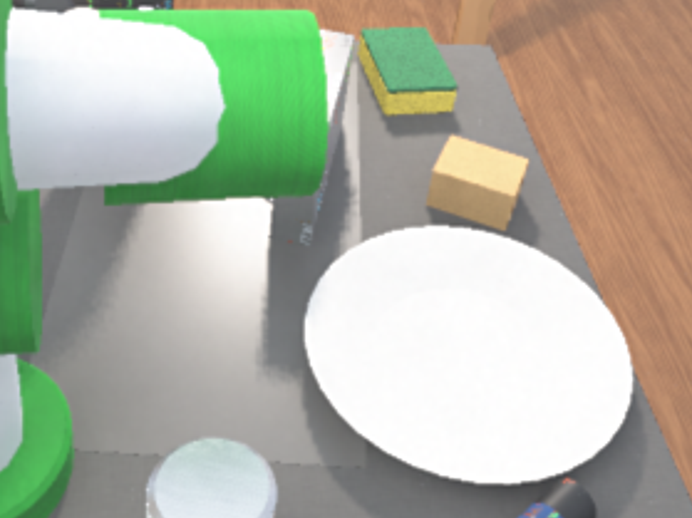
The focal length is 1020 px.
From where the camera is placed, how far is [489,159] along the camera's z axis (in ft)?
2.95

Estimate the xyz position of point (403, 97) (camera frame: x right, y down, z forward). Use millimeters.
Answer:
(56, -157, 986)

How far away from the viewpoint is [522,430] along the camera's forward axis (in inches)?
29.01

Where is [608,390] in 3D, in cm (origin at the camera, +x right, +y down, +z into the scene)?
(19.0, 9.4, 75.3)

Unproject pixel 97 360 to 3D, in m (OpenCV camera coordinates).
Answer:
(-0.176, 0.071, 0.744)

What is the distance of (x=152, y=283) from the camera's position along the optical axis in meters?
0.80

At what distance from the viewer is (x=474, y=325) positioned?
0.80 metres

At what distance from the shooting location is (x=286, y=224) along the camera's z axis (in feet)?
2.75

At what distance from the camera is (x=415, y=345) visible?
2.568 feet

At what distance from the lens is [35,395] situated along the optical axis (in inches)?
26.55

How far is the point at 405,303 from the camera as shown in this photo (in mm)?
813

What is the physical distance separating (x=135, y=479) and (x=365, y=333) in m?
0.20

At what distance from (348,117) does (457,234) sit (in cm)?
20.2

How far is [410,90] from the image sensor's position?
981mm
